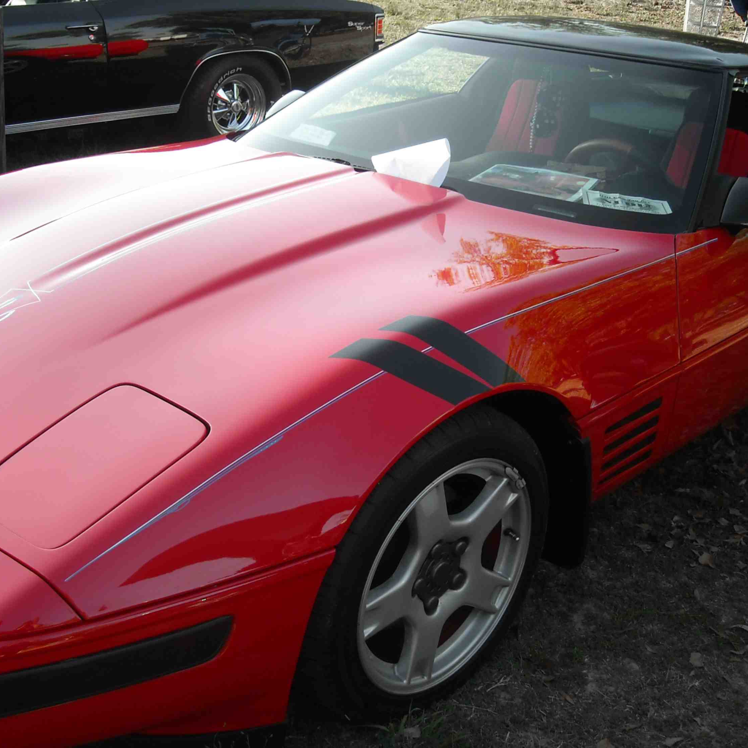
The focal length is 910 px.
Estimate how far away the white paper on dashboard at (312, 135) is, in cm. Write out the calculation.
Opposite edges: (293, 130), (331, 141)
Physical size ≈ 13.3 cm
Size in the image = √((331 − 293)² + (141 − 130)²) = 40 px
Distance from the camera = focal length × physical size ÷ size in the image = 910 × 13.3 ÷ 40 = 302.6 cm
